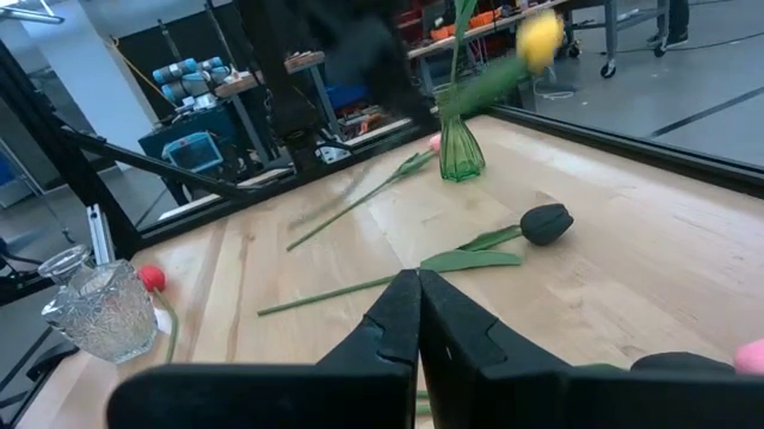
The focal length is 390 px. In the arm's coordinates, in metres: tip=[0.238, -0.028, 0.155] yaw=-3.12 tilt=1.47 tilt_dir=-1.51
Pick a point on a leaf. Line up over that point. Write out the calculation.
Leaf: at (457, 260)
Where the gripper would land: below the picture
Gap right in the picture ≈ 0.009 m
Gap up in the picture ≈ 0.234 m
Picture right, in the arm's axes = (cos(yaw), sin(yaw)) = (cos(-3.12), sin(-3.12)) = (-1.000, -0.022)
Picture up, in the arm's axes = (-sin(yaw), cos(yaw)) = (0.022, -1.000)
Move = gap right × picture right + gap up × picture up = 0.009 × (-1.000, -0.022) + 0.234 × (0.022, -1.000) = (-0.004, -0.234) m
New position = tip + move = (0.238, -0.028) + (-0.004, -0.234) = (0.234, -0.262) m
Length of the move = √((-0.004)² + (-0.234)²) = 0.234 m
Already lined up (within 0.02 m)? 0.234 ≥ 0.02, so no
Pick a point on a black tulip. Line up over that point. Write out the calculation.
Black tulip: at (547, 219)
Where the gripper would land: below the picture
Gap right in the picture ≈ 0.098 m
Gap up in the picture ≈ 0.226 m
Picture right, in the arm's axes = (cos(yaw), sin(yaw)) = (cos(-3.12), sin(-3.12)) = (-1.000, -0.022)
Picture up, in the arm's axes = (-sin(yaw), cos(yaw)) = (0.022, -1.000)
Move = gap right × picture right + gap up × picture up = 0.098 × (-1.000, -0.022) + 0.226 × (0.022, -1.000) = (-0.093, -0.228) m
New position = tip + move = (0.238, -0.028) + (-0.093, -0.228) = (0.145, -0.256) m
Length of the move = √((-0.093)² + (-0.228)²) = 0.246 m
Already lined up (within 0.02 m)? 0.246 ≥ 0.02, so no
